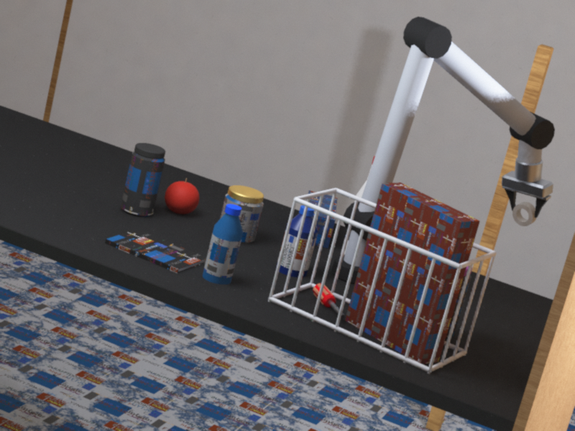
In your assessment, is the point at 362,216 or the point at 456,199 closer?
the point at 362,216

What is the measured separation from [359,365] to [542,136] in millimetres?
825

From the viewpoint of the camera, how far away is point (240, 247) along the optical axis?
309.1cm

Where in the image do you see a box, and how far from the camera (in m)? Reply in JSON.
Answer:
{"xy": [424, 233], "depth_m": 2.671}

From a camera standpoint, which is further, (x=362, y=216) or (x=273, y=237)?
(x=273, y=237)

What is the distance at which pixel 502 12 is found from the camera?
229.53 inches

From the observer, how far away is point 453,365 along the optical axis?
2727 mm

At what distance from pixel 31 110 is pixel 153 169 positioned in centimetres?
329.9

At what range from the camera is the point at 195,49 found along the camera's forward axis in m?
6.077

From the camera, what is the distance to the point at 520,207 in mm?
3283

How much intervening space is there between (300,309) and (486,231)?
74.99 inches

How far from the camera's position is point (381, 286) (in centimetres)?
274.9

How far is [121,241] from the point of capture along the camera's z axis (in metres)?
2.920

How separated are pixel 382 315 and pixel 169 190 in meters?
0.662

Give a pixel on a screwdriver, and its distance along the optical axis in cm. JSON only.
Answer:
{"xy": [327, 298], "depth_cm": 285.2}

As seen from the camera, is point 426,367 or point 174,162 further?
point 174,162

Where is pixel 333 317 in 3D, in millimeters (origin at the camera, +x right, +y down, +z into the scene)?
(88, 197, 2822)

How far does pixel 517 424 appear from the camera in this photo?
2.533 meters

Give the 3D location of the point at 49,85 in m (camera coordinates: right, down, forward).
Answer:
(-1.013, -0.556, 6.222)
